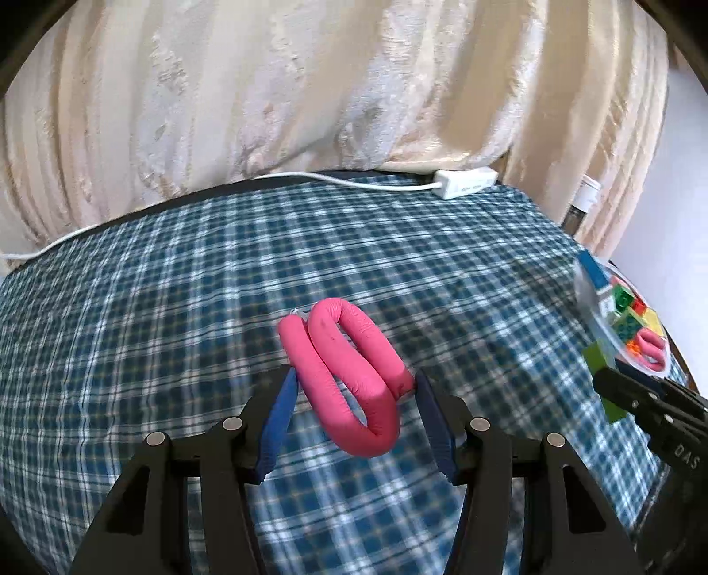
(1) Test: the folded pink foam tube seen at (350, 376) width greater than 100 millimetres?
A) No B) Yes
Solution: A
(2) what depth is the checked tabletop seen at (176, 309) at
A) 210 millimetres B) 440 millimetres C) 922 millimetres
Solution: A
